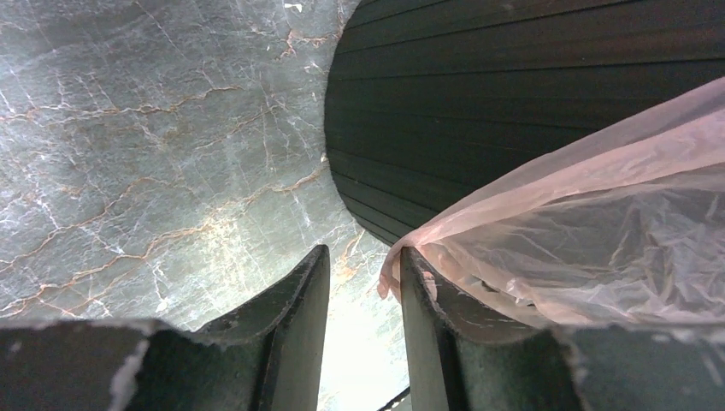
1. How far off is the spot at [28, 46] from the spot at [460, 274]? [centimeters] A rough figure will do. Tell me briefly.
About 16cm, straight-line.
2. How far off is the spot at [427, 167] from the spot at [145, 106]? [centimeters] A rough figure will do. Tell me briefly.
About 11cm, straight-line.
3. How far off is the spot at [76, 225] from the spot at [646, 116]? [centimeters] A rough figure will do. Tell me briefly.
About 18cm, straight-line.
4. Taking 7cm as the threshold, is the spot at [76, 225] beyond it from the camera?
yes
